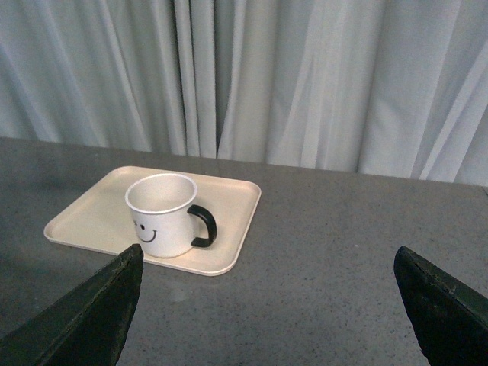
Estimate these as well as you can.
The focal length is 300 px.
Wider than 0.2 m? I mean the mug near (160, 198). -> No
